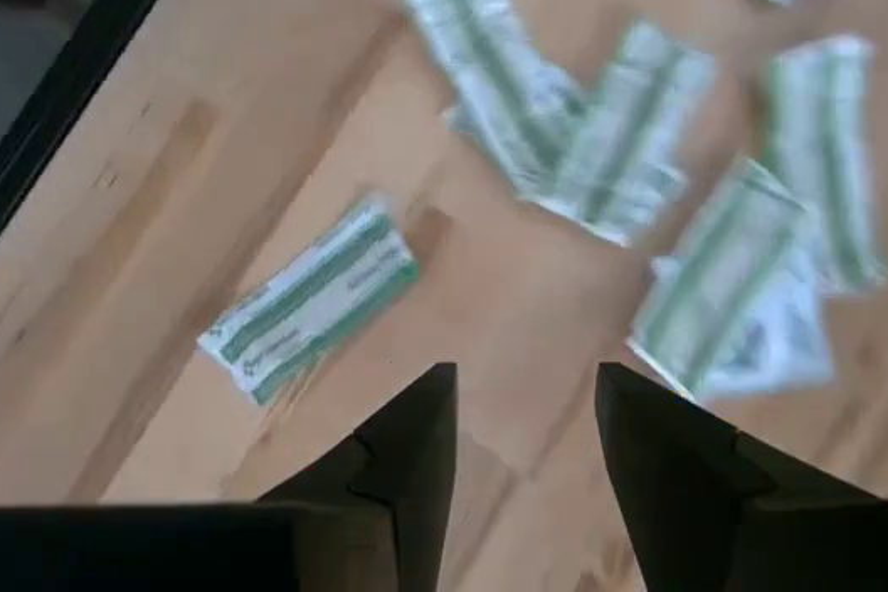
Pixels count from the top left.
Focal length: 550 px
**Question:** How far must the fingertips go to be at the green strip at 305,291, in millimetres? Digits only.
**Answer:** 124

